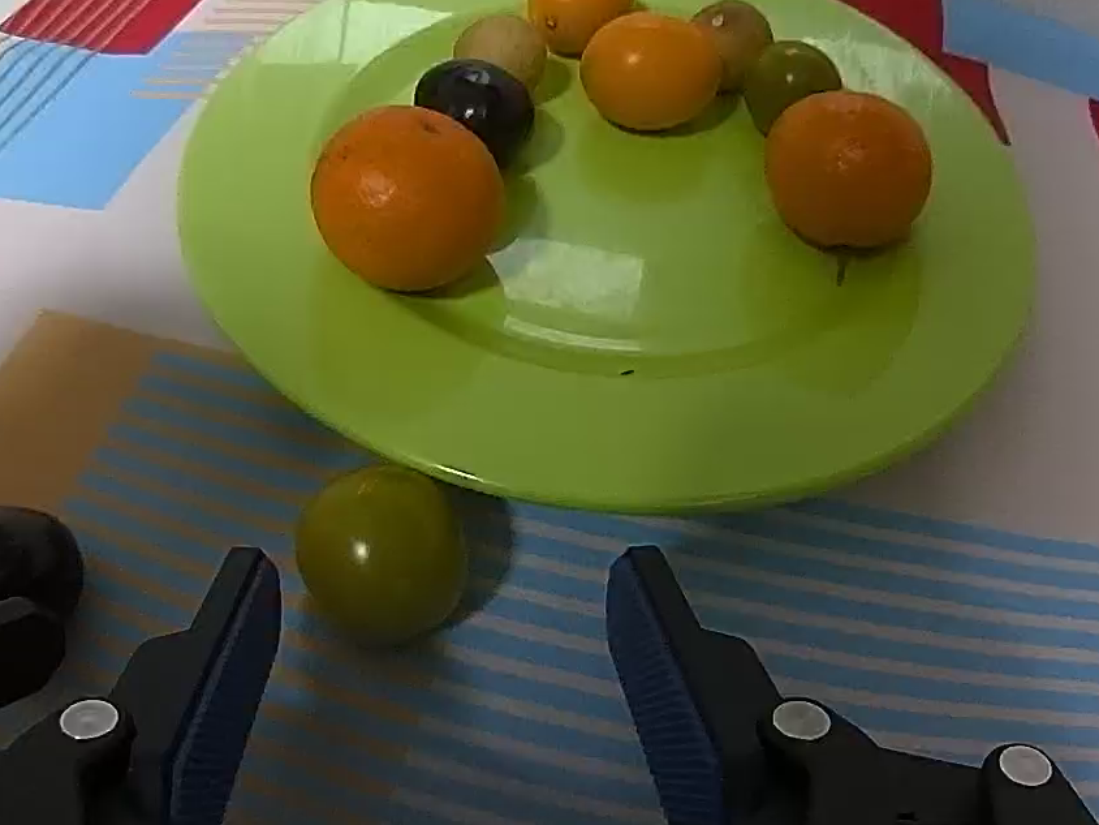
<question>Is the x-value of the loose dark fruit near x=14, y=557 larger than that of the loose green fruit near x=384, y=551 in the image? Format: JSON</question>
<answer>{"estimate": "no"}</answer>
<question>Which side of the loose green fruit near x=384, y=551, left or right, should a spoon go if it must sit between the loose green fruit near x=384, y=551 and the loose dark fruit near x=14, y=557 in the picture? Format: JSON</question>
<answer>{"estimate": "left"}</answer>
